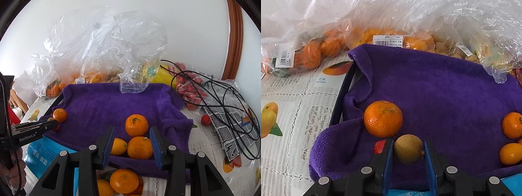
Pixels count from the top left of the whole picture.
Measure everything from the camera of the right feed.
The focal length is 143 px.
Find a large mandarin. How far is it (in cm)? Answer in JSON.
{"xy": [383, 119], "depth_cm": 13.9}
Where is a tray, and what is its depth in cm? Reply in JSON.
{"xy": [343, 90], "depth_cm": 15.4}
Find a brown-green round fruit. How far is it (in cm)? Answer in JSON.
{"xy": [407, 152], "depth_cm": 10.8}
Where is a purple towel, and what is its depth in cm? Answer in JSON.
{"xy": [433, 94], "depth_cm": 21.6}
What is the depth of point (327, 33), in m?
0.210
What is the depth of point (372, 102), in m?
0.186
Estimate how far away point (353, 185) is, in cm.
6.2
